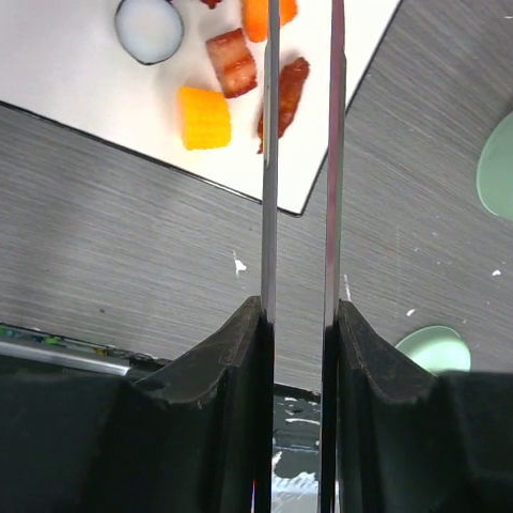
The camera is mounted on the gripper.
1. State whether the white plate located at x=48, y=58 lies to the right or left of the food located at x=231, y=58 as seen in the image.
left
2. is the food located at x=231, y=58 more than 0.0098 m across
yes
